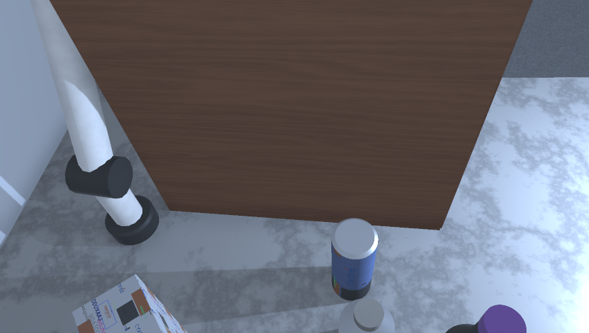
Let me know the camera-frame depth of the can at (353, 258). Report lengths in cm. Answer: 46.6 centimetres
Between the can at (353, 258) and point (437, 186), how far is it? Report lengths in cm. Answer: 16.0 centimetres
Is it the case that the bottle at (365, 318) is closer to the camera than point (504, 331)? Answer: No
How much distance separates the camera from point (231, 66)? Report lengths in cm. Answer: 42.8 centimetres
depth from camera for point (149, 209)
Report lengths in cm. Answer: 64.3 centimetres
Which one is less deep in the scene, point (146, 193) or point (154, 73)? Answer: Point (154, 73)
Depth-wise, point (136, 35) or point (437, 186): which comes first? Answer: Point (136, 35)
